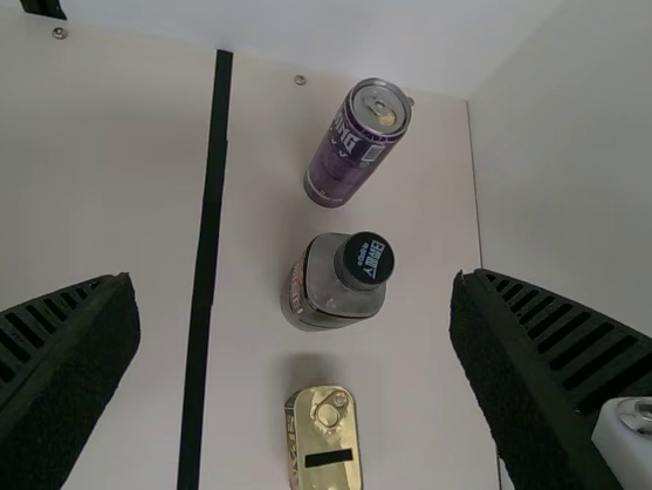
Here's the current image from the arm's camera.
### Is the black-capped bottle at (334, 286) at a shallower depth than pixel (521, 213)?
yes

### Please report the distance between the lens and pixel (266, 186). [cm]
49.2 centimetres, roughly.

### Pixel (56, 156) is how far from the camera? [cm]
Maybe 44.0 centimetres.

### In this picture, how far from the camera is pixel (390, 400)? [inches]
I'd estimate 18.1 inches.

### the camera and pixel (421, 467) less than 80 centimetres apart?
yes

